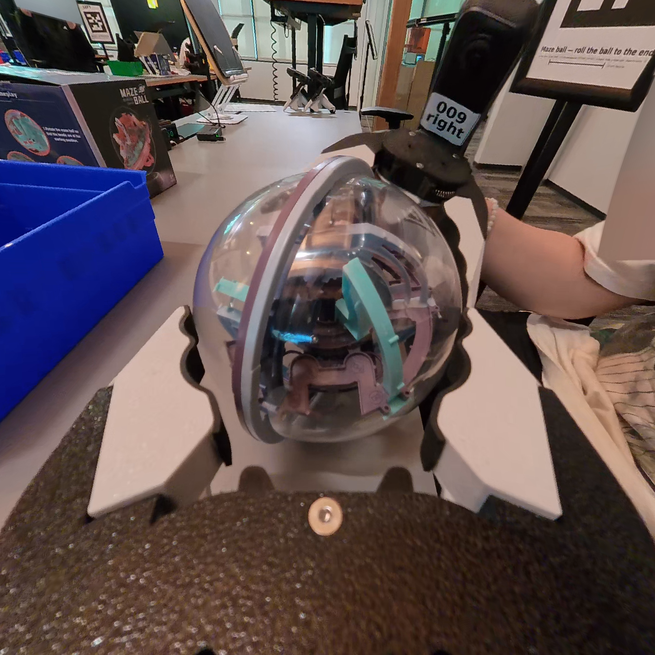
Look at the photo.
how far between the maze ball at (328,305) and the tabletop at (248,148)
1) 56.6 in 2) 36.4 in
2) 36.4 in
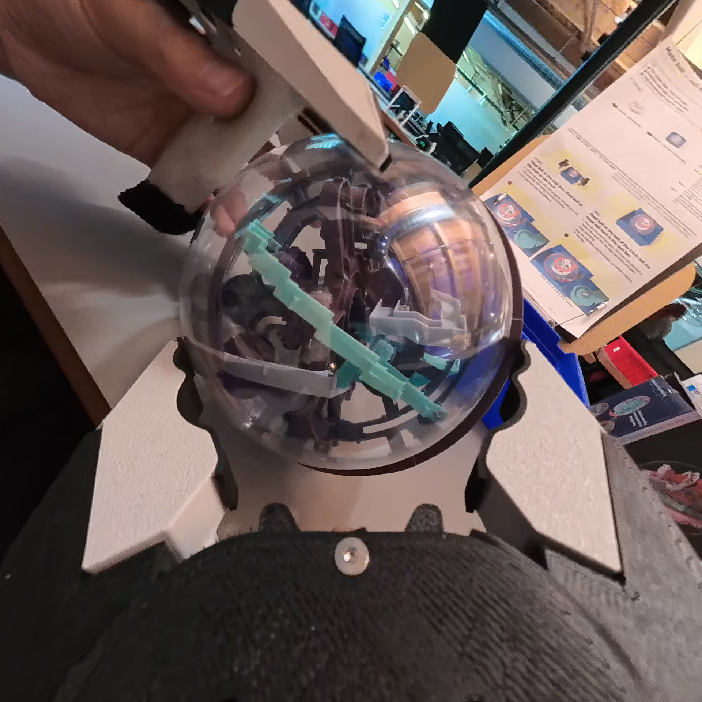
how far between pixel (607,181) and the bin at (547,342)
1) 11.0 in 2) 24.2 in 3) 2.3 in 4) 5.0 in
1) 11.0 in
